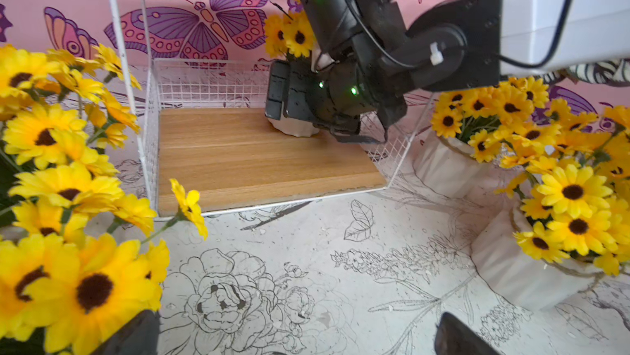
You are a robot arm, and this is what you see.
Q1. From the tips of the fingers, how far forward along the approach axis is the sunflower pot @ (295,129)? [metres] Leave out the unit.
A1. 0.324

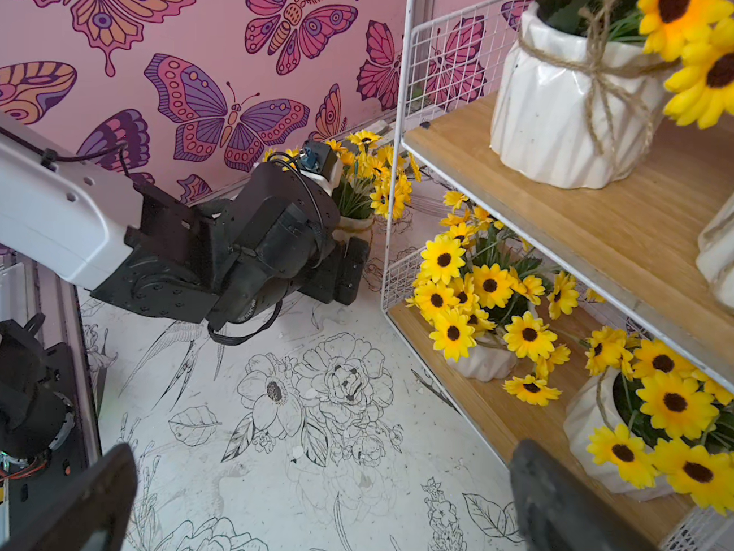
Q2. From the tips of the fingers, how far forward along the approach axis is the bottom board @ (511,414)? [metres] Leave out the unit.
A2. 0.213

